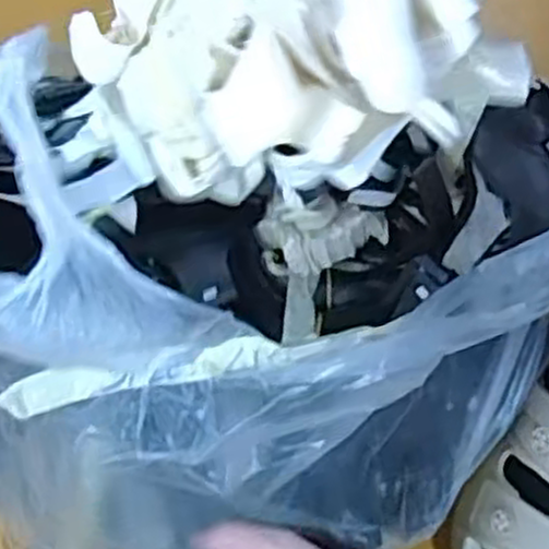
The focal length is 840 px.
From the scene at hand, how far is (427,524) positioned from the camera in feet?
1.713

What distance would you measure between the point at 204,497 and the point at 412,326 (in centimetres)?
13.7

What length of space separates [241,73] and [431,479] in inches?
12.70

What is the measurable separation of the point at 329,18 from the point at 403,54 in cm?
2.8

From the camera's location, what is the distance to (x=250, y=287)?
1.778 feet

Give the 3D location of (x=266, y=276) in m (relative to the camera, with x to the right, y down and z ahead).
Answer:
(-0.004, 0.000, 0.555)

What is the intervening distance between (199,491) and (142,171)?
162 millimetres

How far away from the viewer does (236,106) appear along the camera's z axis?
305 mm

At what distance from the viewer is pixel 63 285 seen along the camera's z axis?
0.353m

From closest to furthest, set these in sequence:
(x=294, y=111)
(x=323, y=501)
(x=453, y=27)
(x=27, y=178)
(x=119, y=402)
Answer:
(x=453, y=27)
(x=294, y=111)
(x=27, y=178)
(x=119, y=402)
(x=323, y=501)

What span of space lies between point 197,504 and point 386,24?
274mm

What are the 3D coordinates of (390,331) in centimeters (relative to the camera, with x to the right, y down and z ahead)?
(6.4, 3.0, 46.7)

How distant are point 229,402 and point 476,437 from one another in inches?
7.49

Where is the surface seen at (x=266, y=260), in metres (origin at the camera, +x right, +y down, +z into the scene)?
(-0.004, -0.011, 0.566)

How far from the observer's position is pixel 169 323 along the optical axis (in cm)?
36.1

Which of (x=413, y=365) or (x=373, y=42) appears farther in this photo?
(x=413, y=365)

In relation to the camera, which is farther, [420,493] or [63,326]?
[420,493]

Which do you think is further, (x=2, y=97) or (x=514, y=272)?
(x=514, y=272)

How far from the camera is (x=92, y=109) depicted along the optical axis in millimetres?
410

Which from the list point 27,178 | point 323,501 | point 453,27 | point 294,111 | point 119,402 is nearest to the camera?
point 453,27

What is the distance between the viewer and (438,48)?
28.6 cm

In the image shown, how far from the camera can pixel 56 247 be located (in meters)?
0.351

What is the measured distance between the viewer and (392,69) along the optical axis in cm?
27.7
